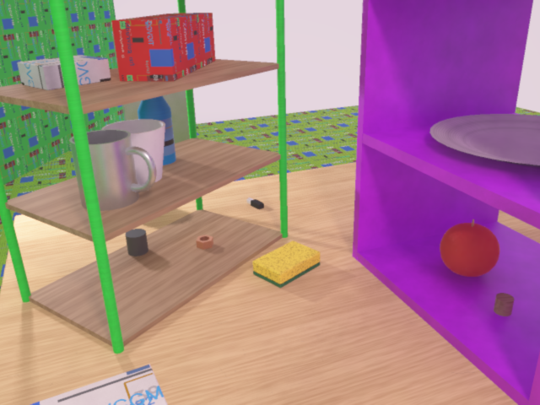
Q: Distance, the spot at column 374, row 49 to the box located at column 52, row 75? In meters, please.
A: About 0.416 m.
Q: What is the distance between the camera and the box located at column 52, row 75? In meters, please.
A: About 0.603 m.
Q: is the cylinder located at column 504, row 304 more distant from the lens than the nut located at column 204, row 241
A: No
Q: Which one is farther, camera-wise: the spot at column 47, row 272 or the spot at column 374, row 49?
A: It's the spot at column 47, row 272.
Q: Distance, the spot at column 45, row 403 to the nut located at column 204, row 241? In meters, please.
A: Straight line: 0.507 m.
Q: Please report the distance between the lens and the spot at column 169, row 19. In meters, please.
A: About 0.615 m from the camera.
